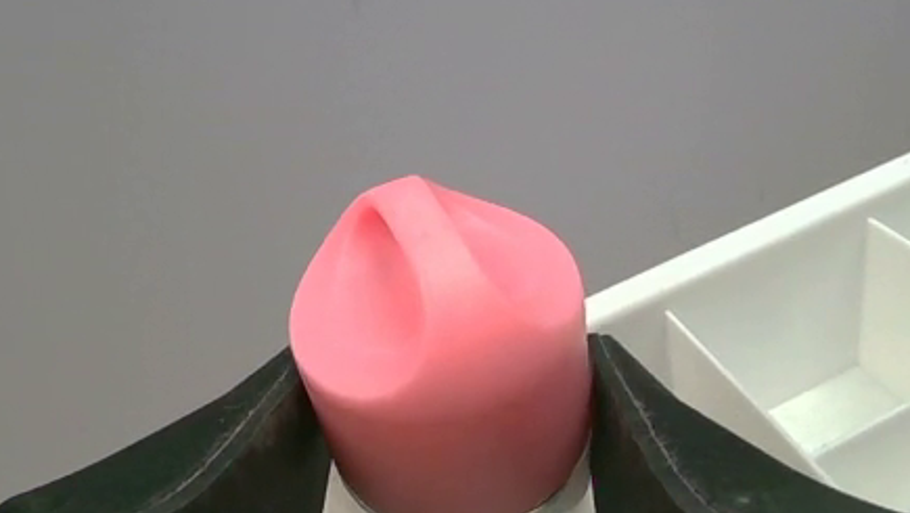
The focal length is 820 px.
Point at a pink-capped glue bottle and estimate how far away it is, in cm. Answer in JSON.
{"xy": [438, 308], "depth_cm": 10.3}
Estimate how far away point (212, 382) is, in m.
0.303
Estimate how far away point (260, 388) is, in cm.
11.3
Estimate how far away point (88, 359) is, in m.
0.278
